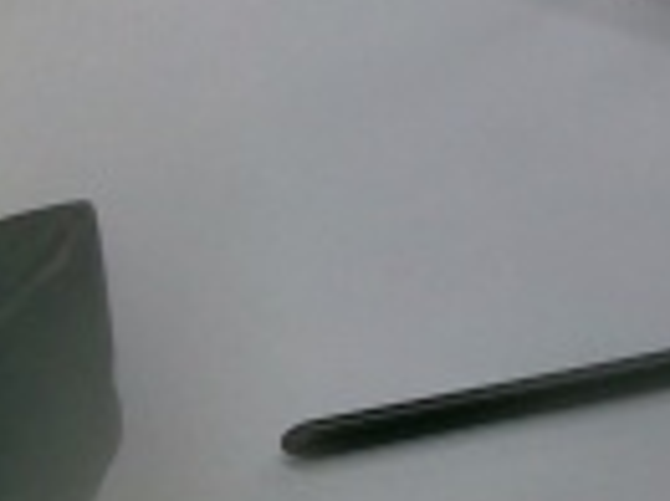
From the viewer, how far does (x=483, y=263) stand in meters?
0.226

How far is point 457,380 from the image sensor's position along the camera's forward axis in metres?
0.204

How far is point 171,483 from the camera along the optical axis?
198 mm

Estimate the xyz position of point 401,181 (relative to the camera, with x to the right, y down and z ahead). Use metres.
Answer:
(0.015, -0.015, 0.249)

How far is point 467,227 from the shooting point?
234 millimetres

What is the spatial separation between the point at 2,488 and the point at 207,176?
0.184 meters

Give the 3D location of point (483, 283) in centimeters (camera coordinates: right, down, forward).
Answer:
(3.0, 0.7, 22.1)

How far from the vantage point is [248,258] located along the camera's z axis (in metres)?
0.237

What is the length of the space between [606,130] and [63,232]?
0.616 ft

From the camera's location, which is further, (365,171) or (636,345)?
(365,171)

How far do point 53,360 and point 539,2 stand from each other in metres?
0.239

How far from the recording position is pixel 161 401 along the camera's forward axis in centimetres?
21.2

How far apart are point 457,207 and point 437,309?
3.1 centimetres

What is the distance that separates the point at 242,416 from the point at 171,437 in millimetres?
12

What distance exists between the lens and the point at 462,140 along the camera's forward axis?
257 mm

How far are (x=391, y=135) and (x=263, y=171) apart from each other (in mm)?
30

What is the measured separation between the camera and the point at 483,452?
0.191 meters

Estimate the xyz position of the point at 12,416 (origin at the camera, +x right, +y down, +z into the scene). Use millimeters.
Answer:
(-20, 11, 79)

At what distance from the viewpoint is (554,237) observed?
228 millimetres
